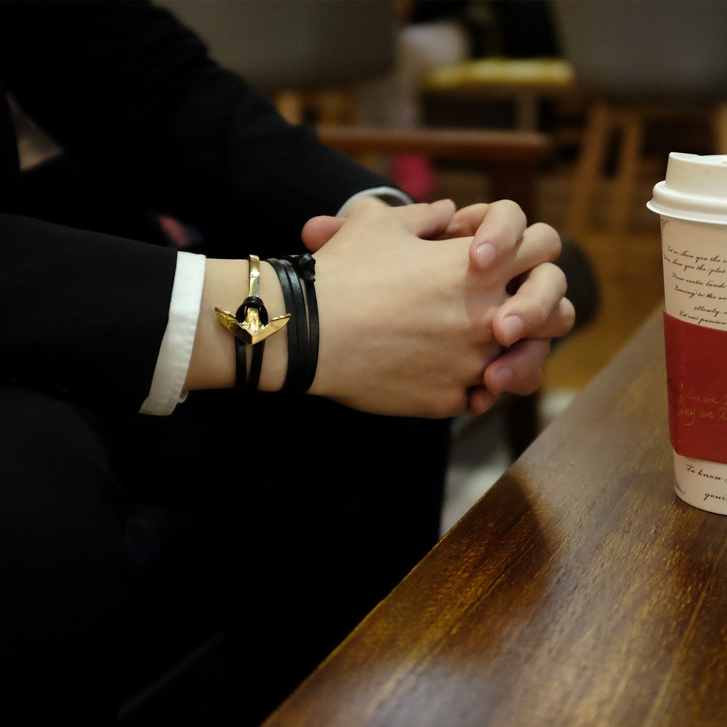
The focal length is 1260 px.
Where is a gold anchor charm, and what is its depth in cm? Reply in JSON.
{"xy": [251, 313], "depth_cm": 57.3}
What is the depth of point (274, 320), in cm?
57.4
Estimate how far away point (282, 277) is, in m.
0.59
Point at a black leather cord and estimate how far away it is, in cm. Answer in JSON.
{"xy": [311, 310], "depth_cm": 58.4}
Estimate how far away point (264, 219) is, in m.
0.76
